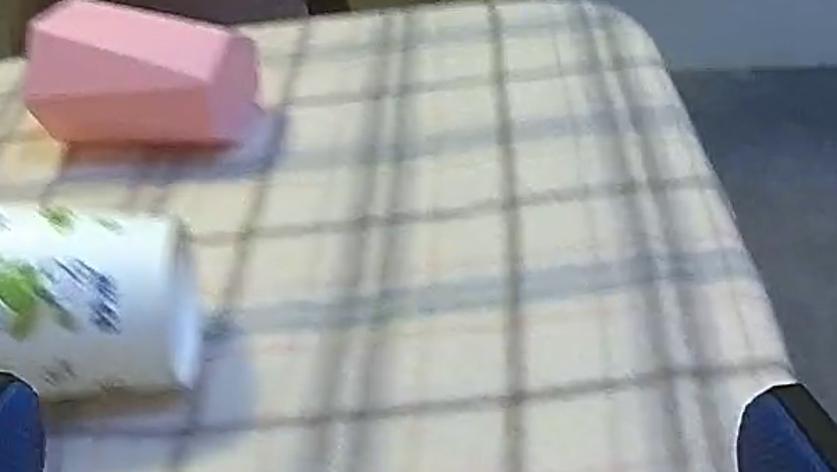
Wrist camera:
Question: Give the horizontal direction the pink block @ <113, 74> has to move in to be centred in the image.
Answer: right

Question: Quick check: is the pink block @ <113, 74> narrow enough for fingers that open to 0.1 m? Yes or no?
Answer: yes

